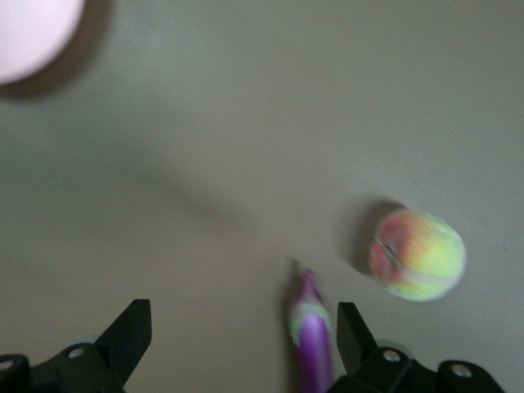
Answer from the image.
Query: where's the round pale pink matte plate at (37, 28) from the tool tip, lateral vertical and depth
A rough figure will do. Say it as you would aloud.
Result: Nineteen centimetres to the left / twenty centimetres up / fourteen centimetres forward.
